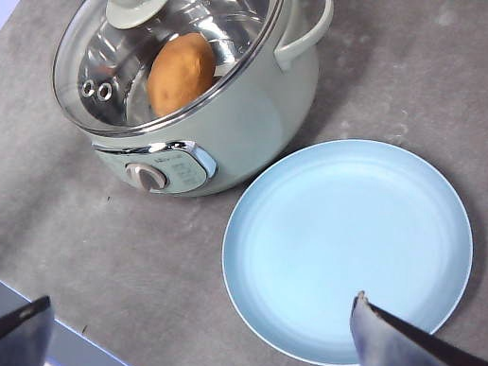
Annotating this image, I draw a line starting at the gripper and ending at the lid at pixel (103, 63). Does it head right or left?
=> left
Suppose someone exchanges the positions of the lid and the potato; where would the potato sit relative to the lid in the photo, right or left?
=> left
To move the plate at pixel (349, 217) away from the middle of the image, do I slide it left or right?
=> right
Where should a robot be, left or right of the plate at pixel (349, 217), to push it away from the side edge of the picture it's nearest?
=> right
